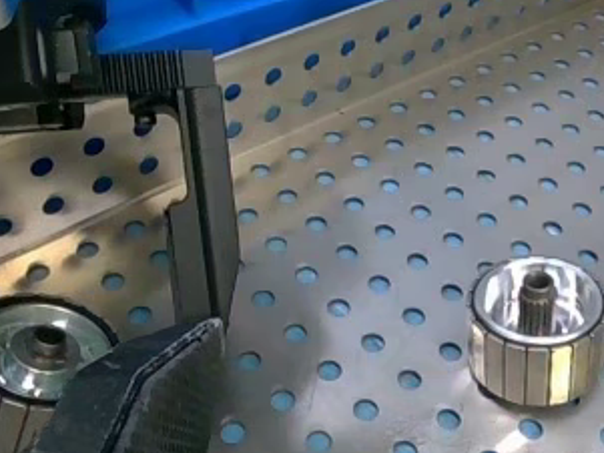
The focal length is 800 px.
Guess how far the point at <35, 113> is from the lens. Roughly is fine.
About 7 inches
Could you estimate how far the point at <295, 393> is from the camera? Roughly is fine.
About 8 inches
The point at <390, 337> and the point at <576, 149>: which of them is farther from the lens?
The point at <576, 149>
